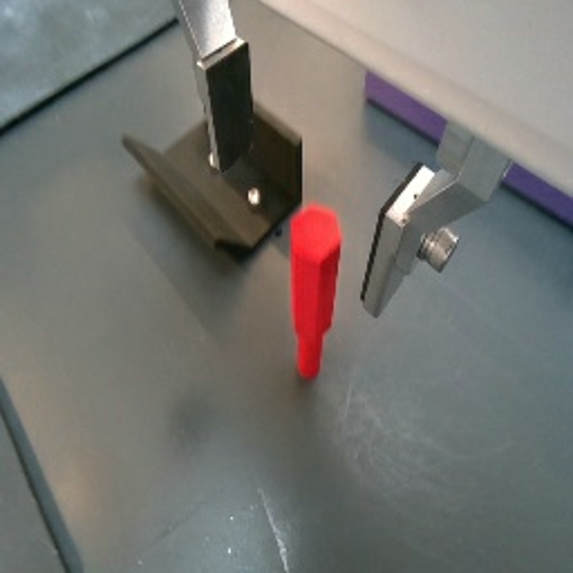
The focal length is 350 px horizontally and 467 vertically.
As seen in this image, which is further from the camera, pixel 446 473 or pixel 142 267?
pixel 142 267

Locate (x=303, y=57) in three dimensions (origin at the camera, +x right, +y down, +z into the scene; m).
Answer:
(0.025, -0.188, 0.380)

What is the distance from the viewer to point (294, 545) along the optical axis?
18.6 cm

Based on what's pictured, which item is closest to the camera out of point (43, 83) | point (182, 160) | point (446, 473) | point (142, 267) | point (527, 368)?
point (446, 473)

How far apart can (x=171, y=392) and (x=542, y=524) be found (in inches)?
8.61

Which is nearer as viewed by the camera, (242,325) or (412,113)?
(242,325)

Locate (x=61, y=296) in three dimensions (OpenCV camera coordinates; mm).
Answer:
(-164, 6, 261)

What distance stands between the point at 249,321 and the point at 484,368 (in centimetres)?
15.6

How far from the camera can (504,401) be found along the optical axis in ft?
0.70

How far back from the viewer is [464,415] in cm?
21.1

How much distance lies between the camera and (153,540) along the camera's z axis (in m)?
0.19

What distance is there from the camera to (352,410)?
8.48 inches

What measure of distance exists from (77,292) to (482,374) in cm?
28.8

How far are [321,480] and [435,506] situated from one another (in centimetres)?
6.3

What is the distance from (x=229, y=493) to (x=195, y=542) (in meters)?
0.03

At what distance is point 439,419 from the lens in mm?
210

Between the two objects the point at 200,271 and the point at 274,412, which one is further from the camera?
the point at 200,271

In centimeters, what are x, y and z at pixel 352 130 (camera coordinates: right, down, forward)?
(6.8, -10.9, 32.5)

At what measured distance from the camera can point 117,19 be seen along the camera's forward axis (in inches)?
15.35

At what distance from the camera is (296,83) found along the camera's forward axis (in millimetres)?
360

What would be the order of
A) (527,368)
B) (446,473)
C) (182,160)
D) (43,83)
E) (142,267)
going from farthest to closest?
(43,83)
(182,160)
(142,267)
(527,368)
(446,473)

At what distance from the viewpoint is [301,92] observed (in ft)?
1.16

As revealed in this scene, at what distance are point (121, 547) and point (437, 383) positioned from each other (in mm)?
198
